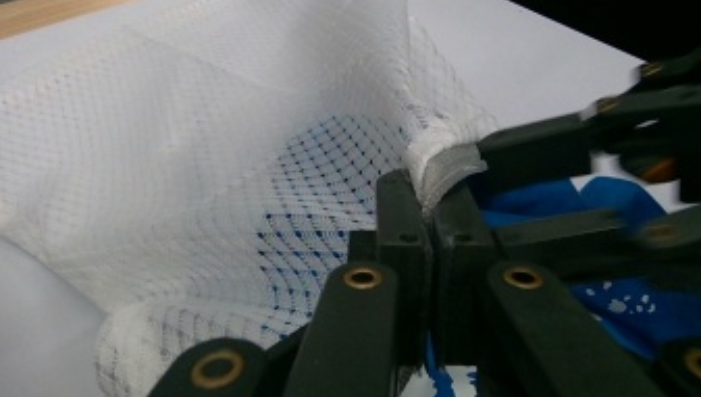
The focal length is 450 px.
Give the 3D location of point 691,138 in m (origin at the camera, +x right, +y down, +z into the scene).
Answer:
(0.100, -0.018, 0.126)

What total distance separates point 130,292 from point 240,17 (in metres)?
0.231

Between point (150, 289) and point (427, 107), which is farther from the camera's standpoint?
point (150, 289)

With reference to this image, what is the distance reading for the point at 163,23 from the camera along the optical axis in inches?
13.13

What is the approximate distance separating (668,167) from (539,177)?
0.140 feet

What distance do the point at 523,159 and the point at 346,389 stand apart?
0.333ft

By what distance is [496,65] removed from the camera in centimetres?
32.7

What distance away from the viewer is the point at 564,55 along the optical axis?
13.34 inches

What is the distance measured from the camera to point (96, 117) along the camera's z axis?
0.269 m

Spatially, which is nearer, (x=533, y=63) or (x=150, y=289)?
(x=150, y=289)

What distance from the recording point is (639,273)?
9.1 cm

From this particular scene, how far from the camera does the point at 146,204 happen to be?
0.225 m

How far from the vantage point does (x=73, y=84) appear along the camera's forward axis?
28.7 cm

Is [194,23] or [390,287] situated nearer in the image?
[390,287]

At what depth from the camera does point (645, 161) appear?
0.138 meters

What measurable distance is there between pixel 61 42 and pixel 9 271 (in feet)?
0.613

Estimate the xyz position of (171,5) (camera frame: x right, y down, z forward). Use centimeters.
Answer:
(-14.1, -15.3, 35.3)

